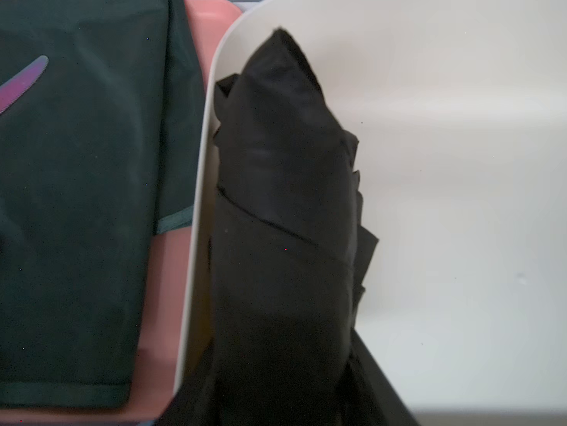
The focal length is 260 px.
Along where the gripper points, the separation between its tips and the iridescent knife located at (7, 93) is 0.136 metres.
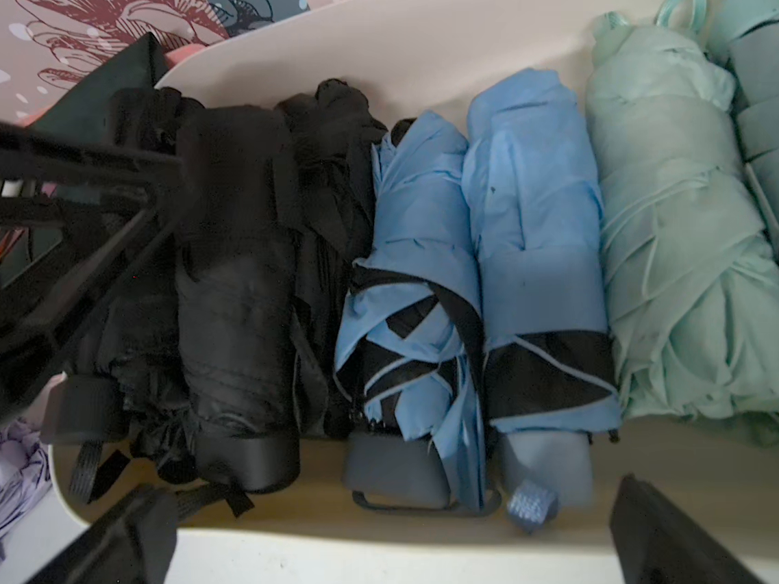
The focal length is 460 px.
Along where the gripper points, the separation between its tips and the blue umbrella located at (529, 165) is 0.118 metres.
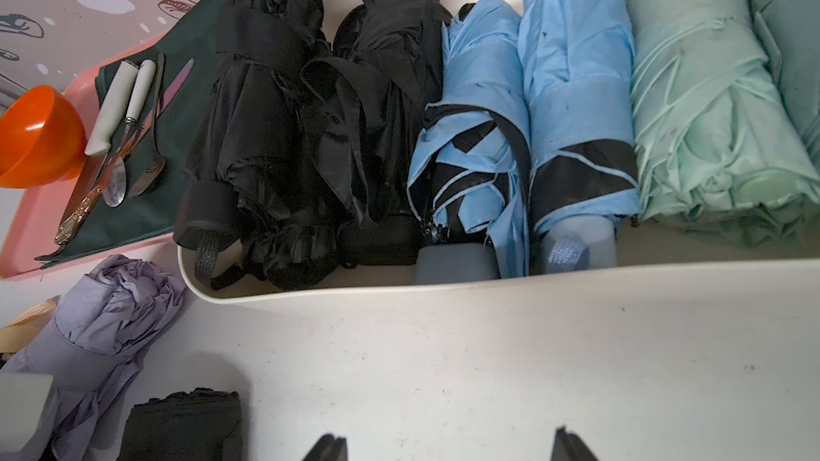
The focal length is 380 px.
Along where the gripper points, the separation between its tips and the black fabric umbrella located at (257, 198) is 0.120 metres.
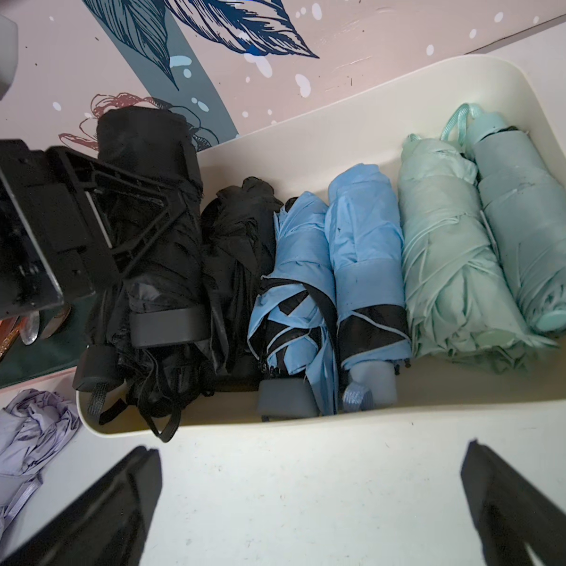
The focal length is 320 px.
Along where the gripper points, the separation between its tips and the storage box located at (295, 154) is 0.286 metres.
